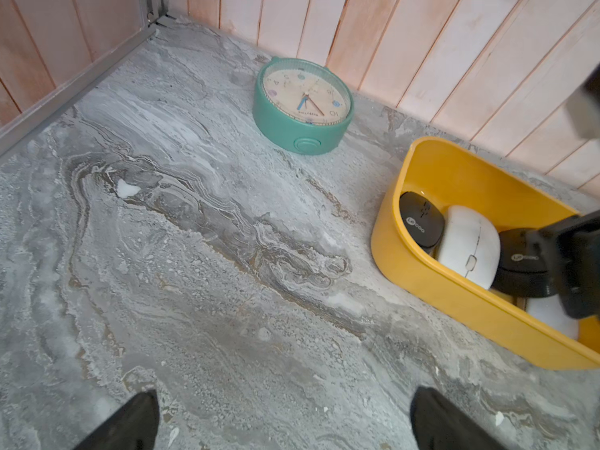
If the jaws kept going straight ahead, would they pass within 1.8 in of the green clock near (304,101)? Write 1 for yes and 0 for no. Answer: 0
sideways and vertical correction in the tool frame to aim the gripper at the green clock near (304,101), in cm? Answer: right: 2.3 cm / up: 8.7 cm
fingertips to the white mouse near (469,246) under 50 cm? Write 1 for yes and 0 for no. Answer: 1
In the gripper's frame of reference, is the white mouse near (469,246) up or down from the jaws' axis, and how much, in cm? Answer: down: 3.4 cm
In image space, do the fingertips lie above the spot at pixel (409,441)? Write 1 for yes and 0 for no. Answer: 1
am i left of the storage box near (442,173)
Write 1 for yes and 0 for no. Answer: 1
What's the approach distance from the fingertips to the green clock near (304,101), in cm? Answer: 29.9 cm
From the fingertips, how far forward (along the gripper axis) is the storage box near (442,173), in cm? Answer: 25.1 cm
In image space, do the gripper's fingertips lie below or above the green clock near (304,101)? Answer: below
